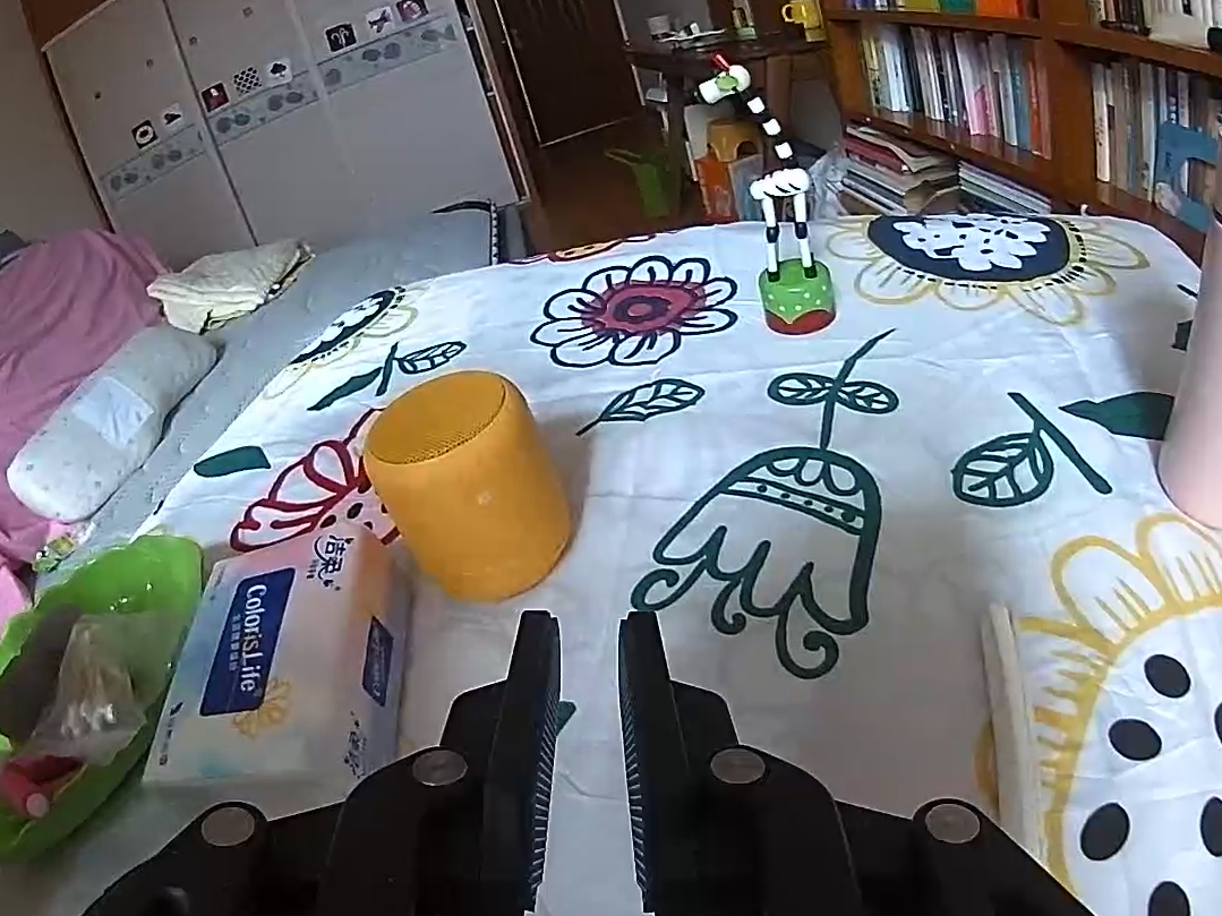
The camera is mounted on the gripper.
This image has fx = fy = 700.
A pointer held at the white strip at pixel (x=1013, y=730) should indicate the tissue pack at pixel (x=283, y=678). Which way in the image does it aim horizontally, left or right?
left
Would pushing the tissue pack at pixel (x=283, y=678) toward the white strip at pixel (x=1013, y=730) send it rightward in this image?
yes
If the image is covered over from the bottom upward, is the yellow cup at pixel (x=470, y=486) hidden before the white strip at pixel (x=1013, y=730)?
no
